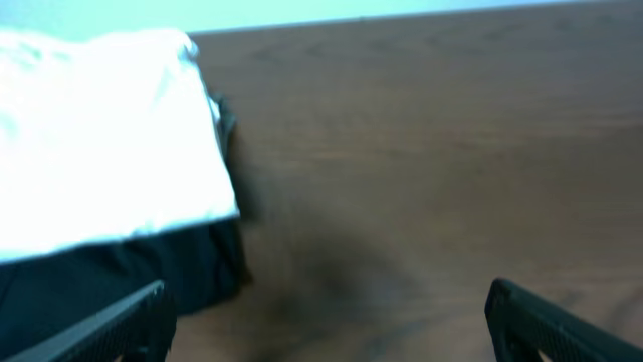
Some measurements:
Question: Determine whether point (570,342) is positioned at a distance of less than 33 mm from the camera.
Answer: No

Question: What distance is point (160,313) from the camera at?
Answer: 8.7 cm

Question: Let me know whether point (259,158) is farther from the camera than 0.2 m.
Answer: Yes

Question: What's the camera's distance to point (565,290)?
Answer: 28.0 cm

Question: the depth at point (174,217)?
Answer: 22.9 cm

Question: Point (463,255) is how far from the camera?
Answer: 30.2 cm

